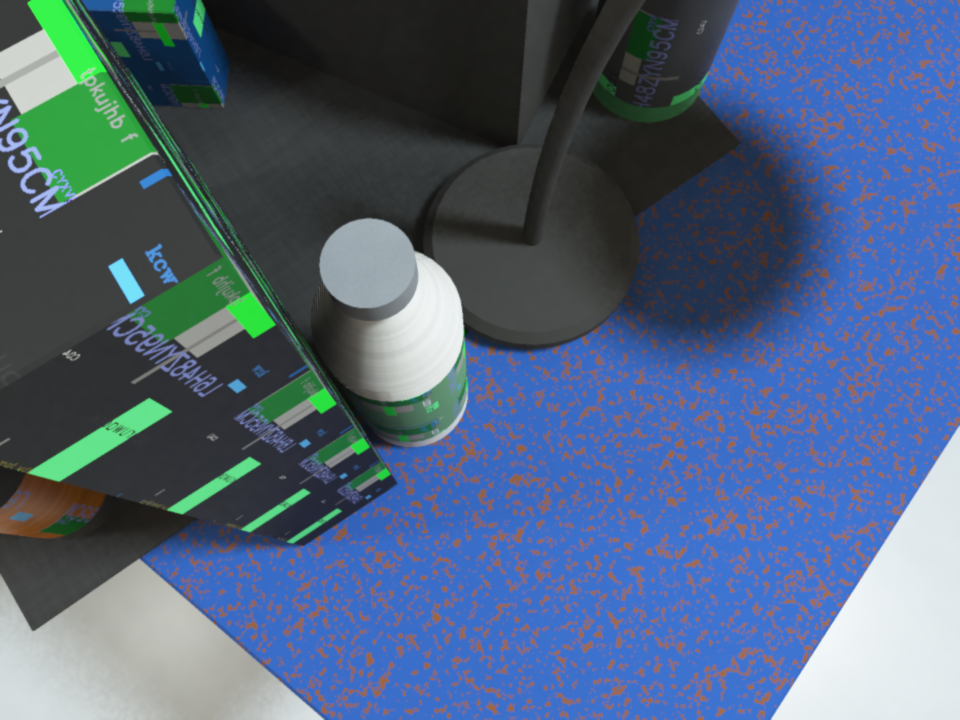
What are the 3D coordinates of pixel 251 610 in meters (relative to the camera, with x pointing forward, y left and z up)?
(0.414, 0.110, -0.121)

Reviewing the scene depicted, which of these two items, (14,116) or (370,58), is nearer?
(14,116)

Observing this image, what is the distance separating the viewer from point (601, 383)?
44.3cm

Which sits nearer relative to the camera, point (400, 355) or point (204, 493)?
point (204, 493)

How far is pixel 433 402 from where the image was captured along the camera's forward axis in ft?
1.156

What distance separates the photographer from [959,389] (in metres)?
0.441

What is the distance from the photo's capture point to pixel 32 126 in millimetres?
145

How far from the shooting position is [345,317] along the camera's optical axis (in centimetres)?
28.6

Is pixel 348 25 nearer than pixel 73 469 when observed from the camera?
No

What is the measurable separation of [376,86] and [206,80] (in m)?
0.091

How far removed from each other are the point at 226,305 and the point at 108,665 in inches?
47.27

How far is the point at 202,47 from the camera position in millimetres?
445

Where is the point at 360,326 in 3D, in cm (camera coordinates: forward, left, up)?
(28.5, 4.0, 1.1)

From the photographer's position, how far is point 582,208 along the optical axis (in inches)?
17.60

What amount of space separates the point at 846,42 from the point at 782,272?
0.151m

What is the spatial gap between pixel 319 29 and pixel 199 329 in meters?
0.338

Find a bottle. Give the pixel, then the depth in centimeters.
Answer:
[391, 333], 28.8 centimeters

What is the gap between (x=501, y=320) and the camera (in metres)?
0.431
